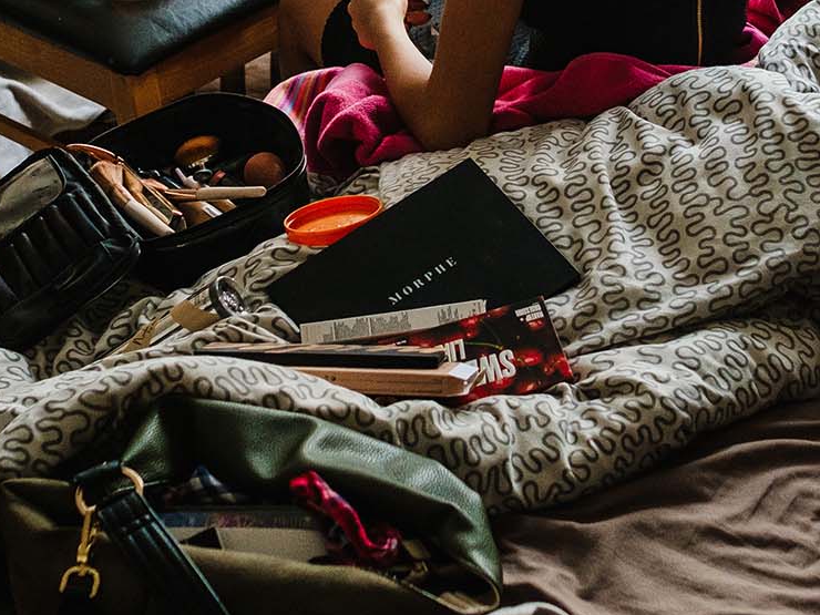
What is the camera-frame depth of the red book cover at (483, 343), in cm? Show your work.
Edges: (406, 345), (543, 302)
True size parallel to the image plane ≈ 12.3 cm
Size in the image = √((543 − 406)² + (345 − 302)²) = 144 px
Focal length ≈ 1710 px
Distance = focal length × true size ÷ size in the image = 1710 × 12.3 ÷ 144 = 146.1 cm
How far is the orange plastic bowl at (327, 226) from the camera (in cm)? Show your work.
Edges: (288, 241), (376, 197)
True size parallel to the image plane ≈ 9.6 cm
Size in the image = √((376 − 288)² + (241 − 197)²) = 98 px
Distance = focal length × true size ÷ size in the image = 1710 × 9.6 ÷ 98 = 167.5 cm
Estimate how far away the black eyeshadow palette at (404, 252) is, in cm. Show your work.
Edges: (294, 322), (503, 192)
True size parallel to the image plane ≈ 22.5 cm
Size in the image = √((503 − 294)² + (322 − 192)²) = 246 px
Distance = focal length × true size ÷ size in the image = 1710 × 22.5 ÷ 246 = 156.4 cm
